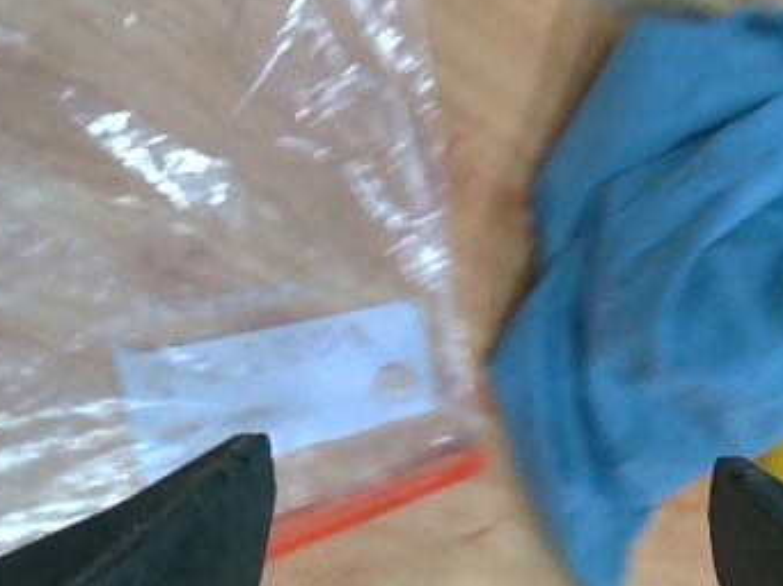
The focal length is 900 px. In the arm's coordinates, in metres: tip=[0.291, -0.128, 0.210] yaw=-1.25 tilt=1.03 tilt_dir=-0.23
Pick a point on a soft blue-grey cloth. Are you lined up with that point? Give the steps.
Soft blue-grey cloth: pixel (740, 163)
Going straight down, the gripper lands at: (92, 377)
Offset right in the image ≈ 0.238 m
Offset up in the image ≈ 0.092 m
Image right, in the arm's axes = (cos(yaw), sin(yaw)) = (cos(-1.25), sin(-1.25)) = (0.315, -0.949)
Image up, in the arm's axes = (-sin(yaw), cos(yaw)) = (0.949, 0.315)
Move = offset right · image right + offset up · image up = 0.238 · (0.315, -0.949) + 0.092 · (0.949, 0.315) = (0.162, -0.197) m
Target = tip + move = (0.291, -0.128) + (0.162, -0.197) = (0.453, -0.325) m
Distance to move = √(0.162² + (-0.197)²) = 0.255 m
Lined up (within 0.02 m)? 0.255 ≥ 0.02, so no
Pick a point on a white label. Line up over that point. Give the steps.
White label: pixel (323, 381)
Going straight down, the gripper lands at: (92, 377)
Offset right in the image ≈ 0.093 m
Offset up in the image ≈ -0.005 m
Image right, in the arm's axes = (cos(yaw), sin(yaw)) = (cos(-1.25), sin(-1.25)) = (0.315, -0.949)
Image up, in the arm's axes = (-sin(yaw), cos(yaw)) = (0.949, 0.315)
Move = offset right · image right + offset up · image up = 0.093 · (0.315, -0.949) + (-0.005) · (0.949, 0.315) = (0.025, -0.090) m
Target = tip + move = (0.291, -0.128) + (0.025, -0.090) = (0.316, -0.218) m
Distance to move = √(0.025² + (-0.090)²) = 0.093 m
Lined up before the move (within 0.02 m)? 0.093 ≥ 0.02, so no
